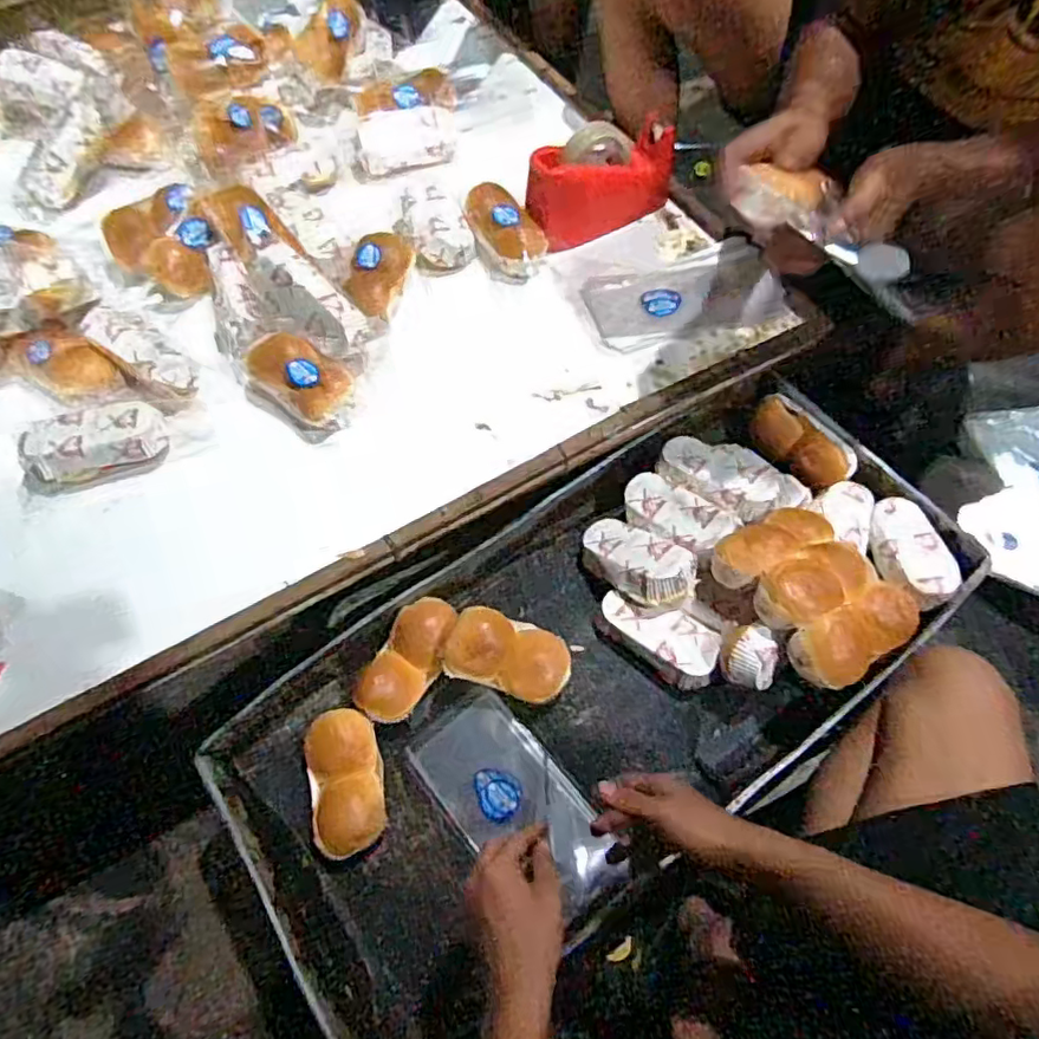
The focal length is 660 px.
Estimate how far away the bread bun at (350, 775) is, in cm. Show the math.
Opposite edges: (339, 707), (355, 857)
Actual span ≈ 15.5 cm
Apparent span = √((355 - 339)² + (857 - 707)²) = 151 px
Depth = focal length × actual span / apparent span = 660 × 15.5 / 151 = 67.7 cm
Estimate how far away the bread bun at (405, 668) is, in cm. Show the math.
Opposite edges: (448, 602), (371, 721)
Actual span ≈ 15.6 cm
Apparent span = √((448 - 371)² + (721 - 602)²) = 142 px
Depth = focal length × actual span / apparent span = 660 × 15.6 / 142 = 72.5 cm
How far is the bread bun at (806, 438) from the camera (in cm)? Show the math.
Opposite edges: (757, 405), (852, 478)
Actual span ≈ 15.1 cm
Apparent span = √((852 - 757)² + (478 - 405)²) = 120 px
Depth = focal length × actual span / apparent span = 660 × 15.1 / 120 = 83.0 cm
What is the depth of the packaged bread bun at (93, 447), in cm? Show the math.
Opposite edges: (19, 464), (168, 426)
Actual span ≈ 16.8 cm
Apparent span = √((168 - 19)² + (464 - 426)²) = 154 px
Depth = focal length × actual span / apparent span = 660 × 16.8 / 154 = 72.0 cm
